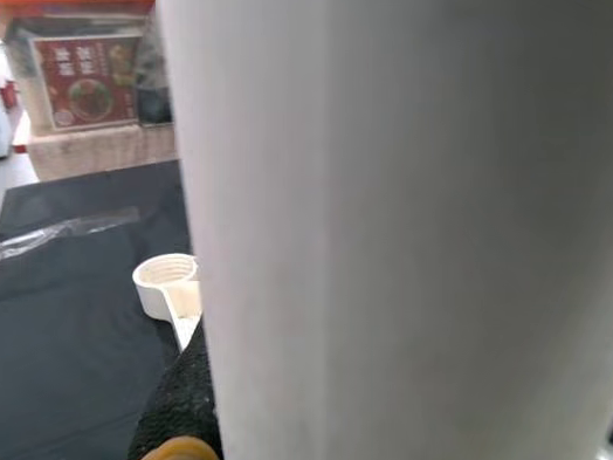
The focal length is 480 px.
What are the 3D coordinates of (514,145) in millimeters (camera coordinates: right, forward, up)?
(20, 46, 8)

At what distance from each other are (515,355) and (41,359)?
0.378 meters

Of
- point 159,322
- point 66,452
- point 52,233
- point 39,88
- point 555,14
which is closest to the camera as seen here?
point 555,14

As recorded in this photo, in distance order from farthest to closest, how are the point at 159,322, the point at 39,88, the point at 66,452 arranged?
the point at 39,88
the point at 159,322
the point at 66,452

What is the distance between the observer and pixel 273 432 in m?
0.062

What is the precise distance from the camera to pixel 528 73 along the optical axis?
0.044 meters

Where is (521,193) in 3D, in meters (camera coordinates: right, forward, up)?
(0.021, 0.047, 0.004)

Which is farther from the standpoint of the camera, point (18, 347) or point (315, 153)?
point (18, 347)

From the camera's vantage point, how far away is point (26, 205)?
0.631 m

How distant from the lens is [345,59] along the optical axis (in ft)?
0.148

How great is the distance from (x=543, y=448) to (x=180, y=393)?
51 mm

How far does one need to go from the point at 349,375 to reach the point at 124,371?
0.319 metres

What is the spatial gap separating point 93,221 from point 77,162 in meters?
0.513

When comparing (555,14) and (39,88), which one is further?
(39,88)

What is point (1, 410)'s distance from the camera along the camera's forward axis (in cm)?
30.5

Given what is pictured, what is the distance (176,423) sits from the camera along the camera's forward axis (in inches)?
2.70

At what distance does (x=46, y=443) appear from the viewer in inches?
11.00

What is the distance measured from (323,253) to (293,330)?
11 mm

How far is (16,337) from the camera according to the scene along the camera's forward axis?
372 mm

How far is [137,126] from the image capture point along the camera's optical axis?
103.5 centimetres

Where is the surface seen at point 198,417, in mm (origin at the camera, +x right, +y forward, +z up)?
(-16, 70, -28)

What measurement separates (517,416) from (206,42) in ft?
0.184

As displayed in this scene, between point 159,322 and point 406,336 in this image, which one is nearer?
point 406,336
